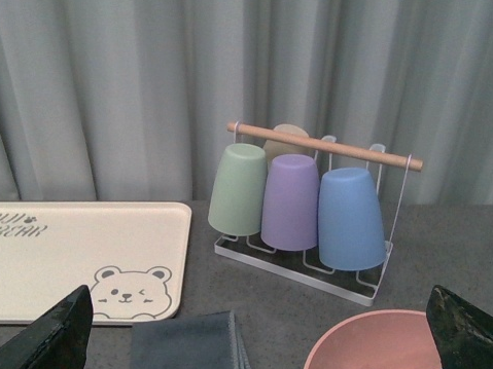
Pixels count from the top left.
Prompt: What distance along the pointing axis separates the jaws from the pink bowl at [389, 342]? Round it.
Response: 19 centimeters

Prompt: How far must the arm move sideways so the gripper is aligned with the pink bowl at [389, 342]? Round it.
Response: Right by 15 centimeters

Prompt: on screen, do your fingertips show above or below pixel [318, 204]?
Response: Below

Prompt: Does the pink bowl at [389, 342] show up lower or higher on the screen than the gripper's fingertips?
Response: Lower

